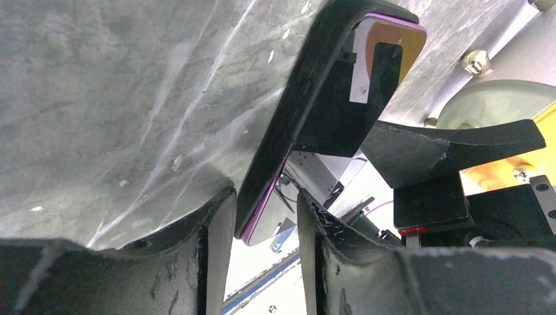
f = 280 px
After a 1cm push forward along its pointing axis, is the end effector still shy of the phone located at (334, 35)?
yep

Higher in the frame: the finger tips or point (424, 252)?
the finger tips

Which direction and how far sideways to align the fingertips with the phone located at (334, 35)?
right: 0.027m

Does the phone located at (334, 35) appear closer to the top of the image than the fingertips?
yep

